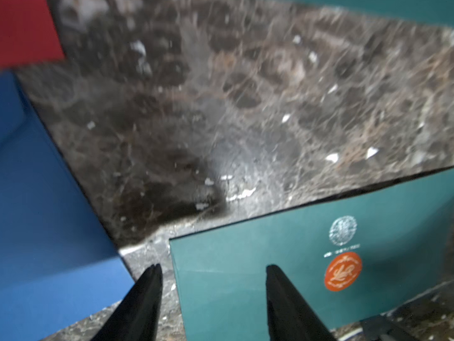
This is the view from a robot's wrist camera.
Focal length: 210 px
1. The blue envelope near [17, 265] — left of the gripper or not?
yes
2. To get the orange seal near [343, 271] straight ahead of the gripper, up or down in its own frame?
For pointing at the orange seal near [343, 271], the required vertical shift in the gripper frame is down.
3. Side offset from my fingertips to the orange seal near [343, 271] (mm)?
96 millimeters right to line up with the orange seal near [343, 271].
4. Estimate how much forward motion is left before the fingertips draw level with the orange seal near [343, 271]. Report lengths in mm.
Close to 37 millimeters.
